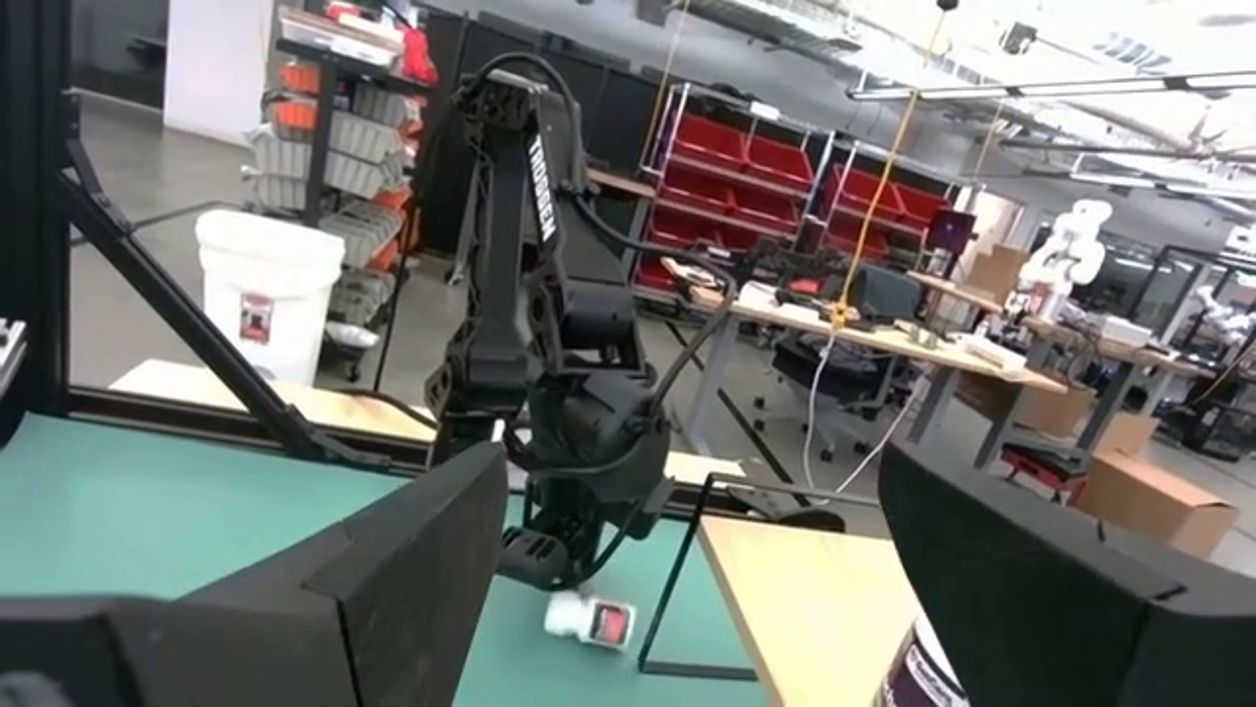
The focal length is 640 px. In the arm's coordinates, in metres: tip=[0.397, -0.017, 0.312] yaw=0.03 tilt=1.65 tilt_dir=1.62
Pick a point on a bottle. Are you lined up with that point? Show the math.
Bottle: at (595, 619)
Where the gripper would land if lowered straight down: below the image
Error right in the image ≈ 0.038 m
Error up in the image ≈ 0.318 m
Image right, in the arm's axes = (cos(yaw), sin(yaw)) = (cos(0.03), sin(0.03)) = (1.000, 0.030)
Image up, in the arm's axes = (-sin(yaw), cos(yaw)) = (-0.030, 1.000)
Move = error right * image right + error up * image up = 0.038 * (1.000, 0.030) + 0.318 * (-0.030, 1.000) = (0.028, 0.319) m
New position = tip + move = (0.397, -0.017) + (0.028, 0.319) = (0.425, 0.302) m
Distance to move = sqrt(0.028^2 + 0.319^2) = 0.320 m
Lined up (within 0.02 m)? 0.320 >= 0.02, so no
